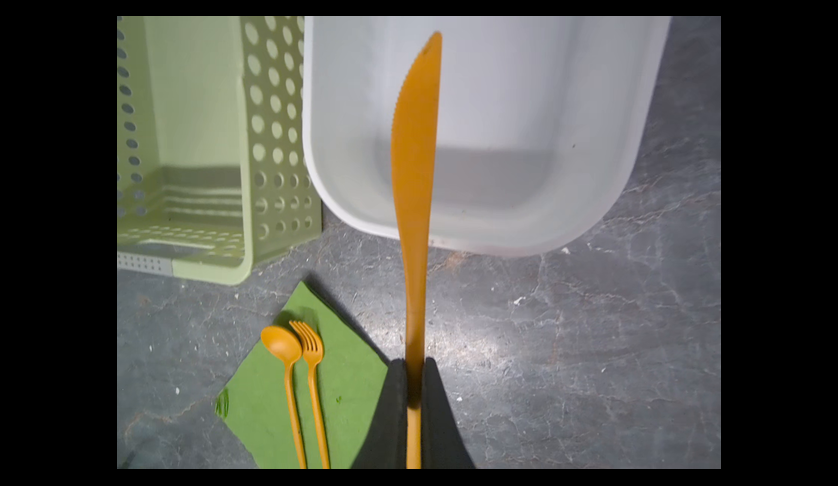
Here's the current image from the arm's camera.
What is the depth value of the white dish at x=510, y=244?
5 inches
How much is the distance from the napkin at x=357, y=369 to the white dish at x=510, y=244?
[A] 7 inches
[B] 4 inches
[A] 7 inches
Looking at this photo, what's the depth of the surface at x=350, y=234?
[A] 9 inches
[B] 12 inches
[A] 9 inches
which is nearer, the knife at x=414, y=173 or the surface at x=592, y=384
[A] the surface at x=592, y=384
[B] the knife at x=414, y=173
[B] the knife at x=414, y=173
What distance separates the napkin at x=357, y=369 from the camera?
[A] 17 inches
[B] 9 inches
[B] 9 inches
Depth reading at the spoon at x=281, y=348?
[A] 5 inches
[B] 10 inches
[B] 10 inches
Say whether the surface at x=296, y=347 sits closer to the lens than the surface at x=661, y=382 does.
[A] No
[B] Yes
[A] No
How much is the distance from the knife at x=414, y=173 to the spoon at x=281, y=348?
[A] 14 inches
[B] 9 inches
[B] 9 inches
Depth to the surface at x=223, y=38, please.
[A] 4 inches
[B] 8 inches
[B] 8 inches
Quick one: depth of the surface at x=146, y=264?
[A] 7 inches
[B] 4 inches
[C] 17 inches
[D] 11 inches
[A] 7 inches
